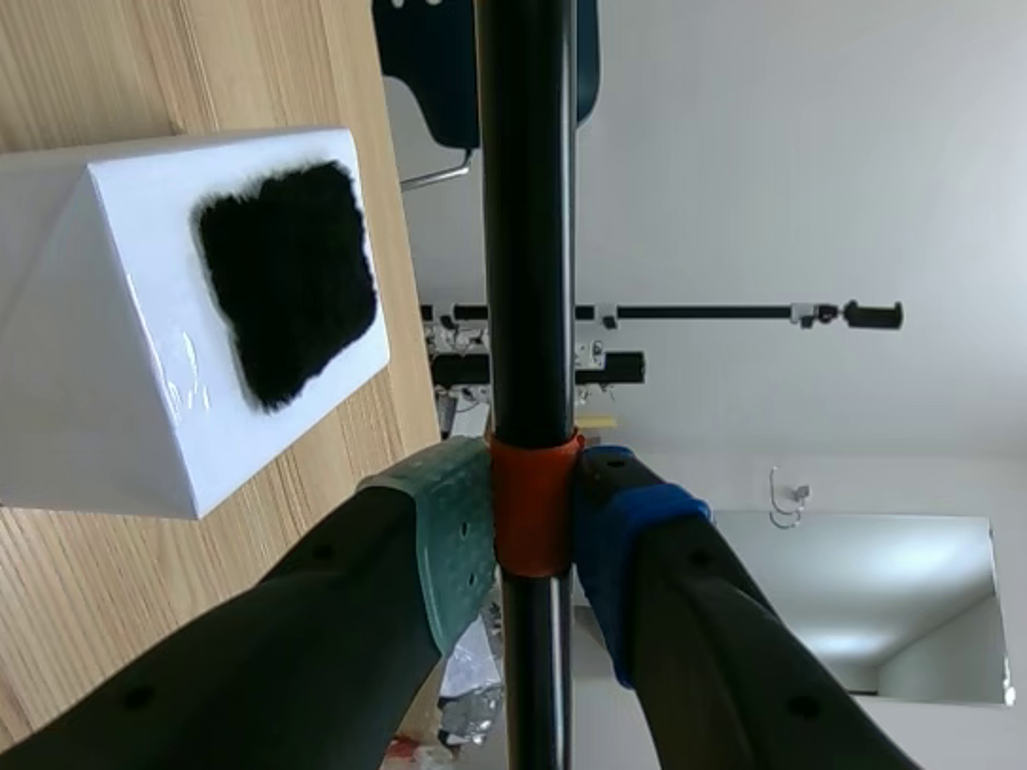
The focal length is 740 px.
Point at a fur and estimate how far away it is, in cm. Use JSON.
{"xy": [286, 282], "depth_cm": 27.0}
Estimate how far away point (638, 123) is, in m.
1.455
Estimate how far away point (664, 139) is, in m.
1.482
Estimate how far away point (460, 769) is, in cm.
230.8
